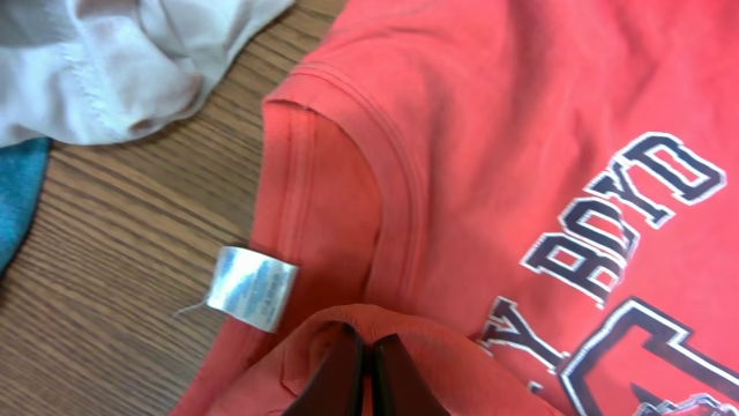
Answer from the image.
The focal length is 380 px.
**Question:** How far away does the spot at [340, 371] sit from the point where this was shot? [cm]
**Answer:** 6.7

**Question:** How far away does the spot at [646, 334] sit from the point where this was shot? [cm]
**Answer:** 17.1

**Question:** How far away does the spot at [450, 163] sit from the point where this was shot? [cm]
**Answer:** 17.3

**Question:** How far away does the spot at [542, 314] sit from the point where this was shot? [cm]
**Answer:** 16.7

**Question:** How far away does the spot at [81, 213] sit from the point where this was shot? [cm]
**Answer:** 18.0

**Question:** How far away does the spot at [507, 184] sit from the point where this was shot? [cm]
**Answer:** 17.0

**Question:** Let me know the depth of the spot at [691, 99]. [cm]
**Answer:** 16.9

